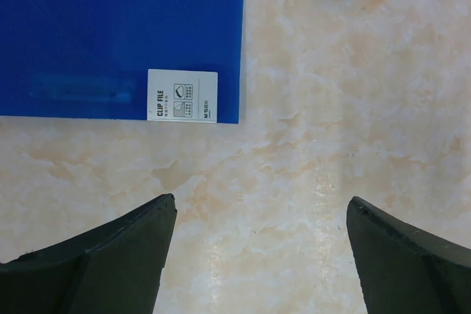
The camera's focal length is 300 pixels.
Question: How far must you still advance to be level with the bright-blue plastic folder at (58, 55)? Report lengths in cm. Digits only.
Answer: 19.8

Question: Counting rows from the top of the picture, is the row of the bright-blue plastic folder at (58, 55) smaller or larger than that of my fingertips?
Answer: smaller

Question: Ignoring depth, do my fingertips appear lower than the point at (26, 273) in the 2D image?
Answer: no

